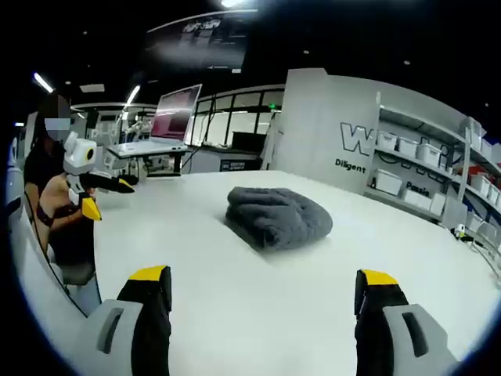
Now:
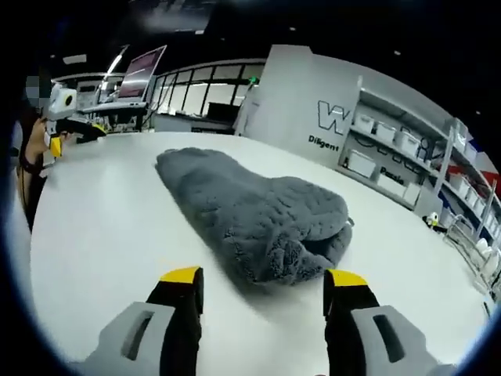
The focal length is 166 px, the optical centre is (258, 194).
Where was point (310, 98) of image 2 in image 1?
[331, 120]
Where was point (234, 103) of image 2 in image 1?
[258, 132]
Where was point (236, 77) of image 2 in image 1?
[256, 104]
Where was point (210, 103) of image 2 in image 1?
[234, 132]
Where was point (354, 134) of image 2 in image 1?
[378, 153]
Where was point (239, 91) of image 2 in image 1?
[261, 118]
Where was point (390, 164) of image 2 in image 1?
[414, 177]
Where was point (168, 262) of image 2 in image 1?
[295, 330]
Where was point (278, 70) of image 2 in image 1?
[297, 95]
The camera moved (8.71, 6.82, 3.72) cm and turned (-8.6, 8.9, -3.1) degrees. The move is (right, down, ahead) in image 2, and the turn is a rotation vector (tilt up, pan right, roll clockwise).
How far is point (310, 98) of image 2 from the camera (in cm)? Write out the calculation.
In image 1: (331, 120)
Lens distortion: too large to triangulate
Depth: about 234.6 cm
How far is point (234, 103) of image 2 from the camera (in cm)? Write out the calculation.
In image 1: (258, 132)
Lens distortion: too large to triangulate
Depth: about 366.7 cm
